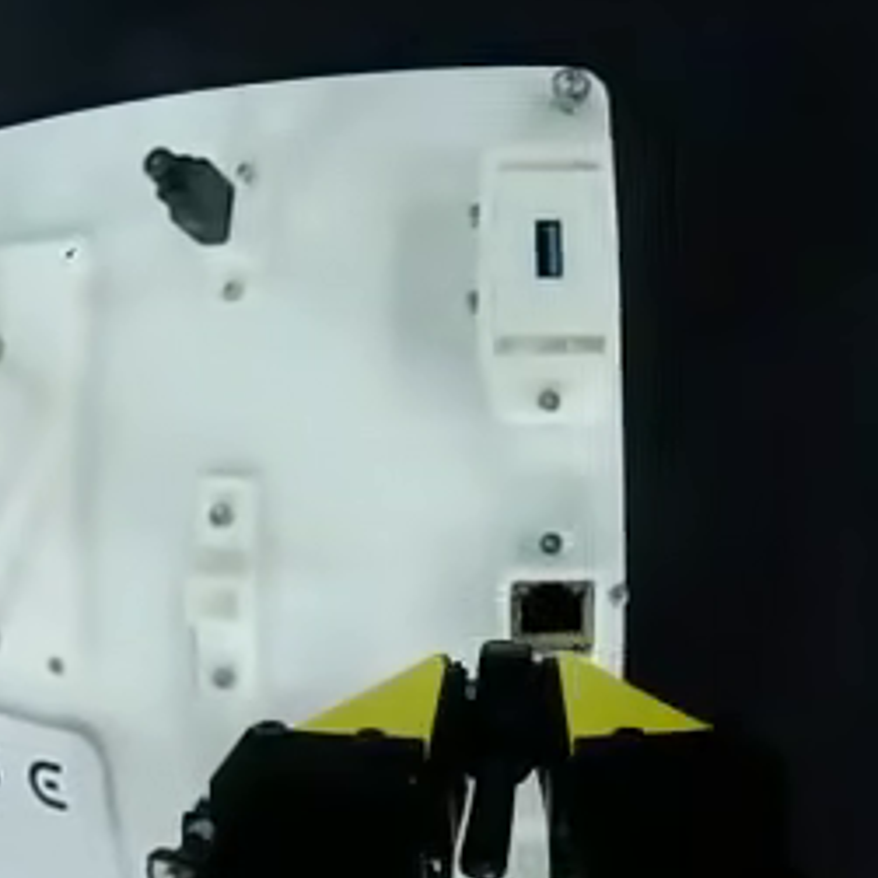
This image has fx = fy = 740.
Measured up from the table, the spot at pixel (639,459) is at 0 centimetres.
